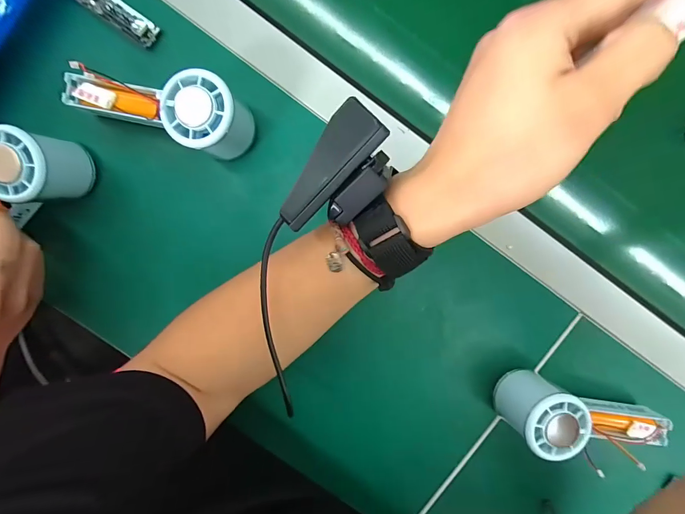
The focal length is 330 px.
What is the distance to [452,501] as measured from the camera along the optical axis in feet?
1.334

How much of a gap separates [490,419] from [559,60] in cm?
32.8

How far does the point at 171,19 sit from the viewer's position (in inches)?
11.88

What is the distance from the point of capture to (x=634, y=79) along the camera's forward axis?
126mm

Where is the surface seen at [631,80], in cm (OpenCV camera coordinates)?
(10.9, -6.7, 12.6)

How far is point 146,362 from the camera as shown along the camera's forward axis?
23.3 cm

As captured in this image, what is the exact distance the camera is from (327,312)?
0.241m

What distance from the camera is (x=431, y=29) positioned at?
94.0 centimetres

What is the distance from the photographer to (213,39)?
301mm

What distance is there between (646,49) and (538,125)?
1.67 inches

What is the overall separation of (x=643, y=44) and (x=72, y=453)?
0.314m

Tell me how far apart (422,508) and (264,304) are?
31.3 centimetres

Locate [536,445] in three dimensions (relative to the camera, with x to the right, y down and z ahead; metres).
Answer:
(0.160, 0.155, 0.275)

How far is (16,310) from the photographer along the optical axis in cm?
26.1

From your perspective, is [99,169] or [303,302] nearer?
[303,302]

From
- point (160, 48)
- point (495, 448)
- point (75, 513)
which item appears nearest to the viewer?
point (75, 513)

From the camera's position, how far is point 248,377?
26.0 centimetres

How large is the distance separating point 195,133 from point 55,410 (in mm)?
203

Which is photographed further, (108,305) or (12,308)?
(108,305)

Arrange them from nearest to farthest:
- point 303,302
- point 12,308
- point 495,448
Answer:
point 303,302 → point 12,308 → point 495,448

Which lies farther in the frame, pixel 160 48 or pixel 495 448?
pixel 495 448

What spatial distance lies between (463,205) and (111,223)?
331 millimetres

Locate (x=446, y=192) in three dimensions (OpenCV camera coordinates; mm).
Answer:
(52, -32, 166)
